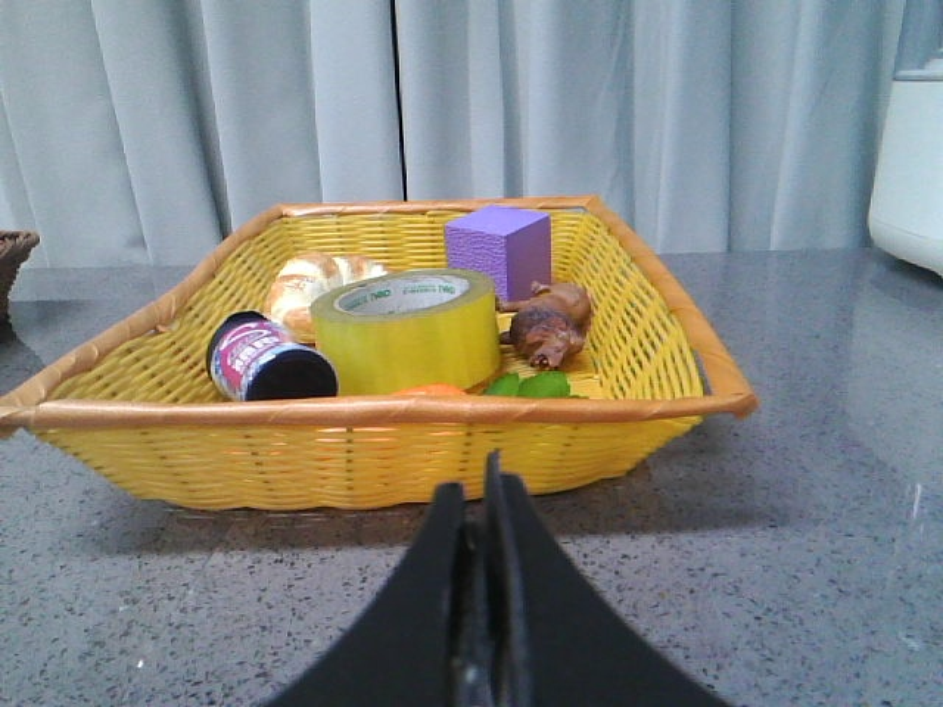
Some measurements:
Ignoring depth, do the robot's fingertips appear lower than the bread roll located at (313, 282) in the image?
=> yes
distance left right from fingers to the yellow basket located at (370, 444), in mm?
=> left 40 millimetres
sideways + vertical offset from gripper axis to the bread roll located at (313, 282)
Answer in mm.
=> left 112 millimetres, down 69 millimetres
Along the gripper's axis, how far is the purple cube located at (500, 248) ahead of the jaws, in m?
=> 0.414 metres
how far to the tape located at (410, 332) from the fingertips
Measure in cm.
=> 27.3 centimetres
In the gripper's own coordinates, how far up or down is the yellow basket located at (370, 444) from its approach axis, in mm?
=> down 63 millimetres
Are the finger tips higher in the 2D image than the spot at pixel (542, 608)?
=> yes
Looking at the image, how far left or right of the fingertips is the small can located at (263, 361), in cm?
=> left 10.2 centimetres
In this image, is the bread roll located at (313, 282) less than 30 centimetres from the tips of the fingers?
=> no
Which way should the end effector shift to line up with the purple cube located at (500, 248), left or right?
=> right
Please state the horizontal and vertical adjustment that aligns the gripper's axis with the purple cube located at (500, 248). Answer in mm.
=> right 18 millimetres, down 53 millimetres
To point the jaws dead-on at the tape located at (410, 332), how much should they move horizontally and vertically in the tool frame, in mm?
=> left 35 millimetres, down 62 millimetres
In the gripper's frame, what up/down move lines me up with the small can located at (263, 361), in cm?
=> down 6.3 centimetres
